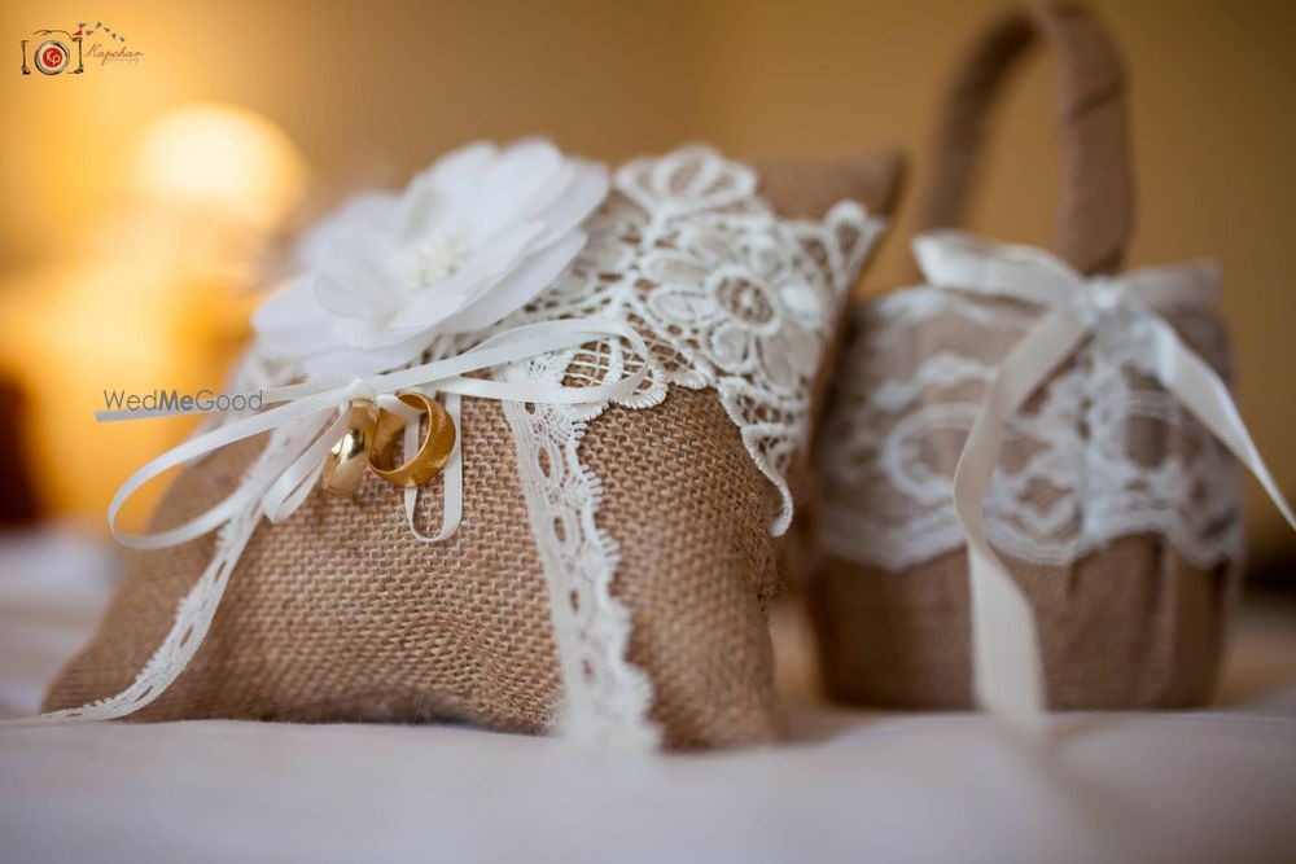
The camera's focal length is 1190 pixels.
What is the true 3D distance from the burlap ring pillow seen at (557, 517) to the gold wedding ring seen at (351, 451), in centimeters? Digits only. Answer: 4.8
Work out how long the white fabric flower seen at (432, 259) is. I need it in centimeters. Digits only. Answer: 9.4
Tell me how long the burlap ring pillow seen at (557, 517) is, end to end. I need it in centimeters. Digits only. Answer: 22.2
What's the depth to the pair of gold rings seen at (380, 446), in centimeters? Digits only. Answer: 26.2
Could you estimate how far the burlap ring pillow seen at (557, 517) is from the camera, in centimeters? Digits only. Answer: 24.7
